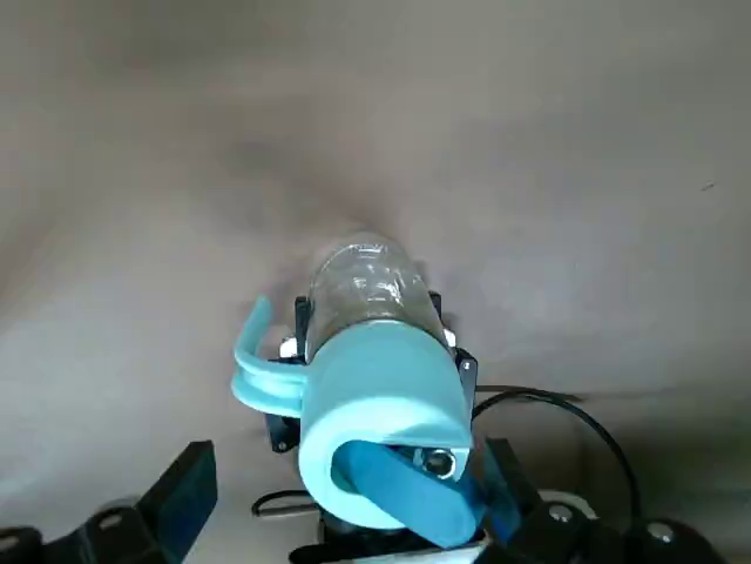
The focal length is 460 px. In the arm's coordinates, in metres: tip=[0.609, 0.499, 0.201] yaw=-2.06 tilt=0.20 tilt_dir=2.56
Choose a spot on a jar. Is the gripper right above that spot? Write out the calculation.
Jar: pixel (366, 281)
Where the gripper would land: (352, 443)
Error right in the image: about 0.001 m
Error up in the image: about 0.031 m
Image right, in the arm's axes = (cos(yaw), sin(yaw)) = (cos(-2.06), sin(-2.06)) = (-0.470, -0.883)
Image up, in the arm's axes = (-sin(yaw), cos(yaw)) = (0.883, -0.470)
Move = error right * image right + error up * image up = 0.001 * (-0.470, -0.883) + 0.031 * (0.883, -0.470) = (0.027, -0.015) m
Goal = tip + move = (0.609, 0.499) + (0.027, -0.015) = (0.636, 0.484) m
Distance to move = sqrt(0.027^2 + (-0.015)^2) = 0.031 m
Lined up (within 0.02 m)? 0.031 >= 0.02, so no
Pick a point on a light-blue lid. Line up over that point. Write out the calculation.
Light-blue lid: pixel (381, 411)
Where the gripper would land: (352, 443)
Error right in the image: about 0.010 m
Error up in the image: about 0.024 m
Image right, in the arm's axes = (cos(yaw), sin(yaw)) = (cos(-2.06), sin(-2.06)) = (-0.470, -0.883)
Image up, in the arm's axes = (-sin(yaw), cos(yaw)) = (0.883, -0.470)
Move = error right * image right + error up * image up = 0.010 * (-0.470, -0.883) + 0.024 * (0.883, -0.470) = (0.016, -0.020) m
Goal = tip + move = (0.609, 0.499) + (0.016, -0.020) = (0.625, 0.479) m
Distance to move = sqrt(0.016^2 + (-0.020)^2) = 0.026 m
Lined up already (within 0.02 m)? 0.026 >= 0.02, so no
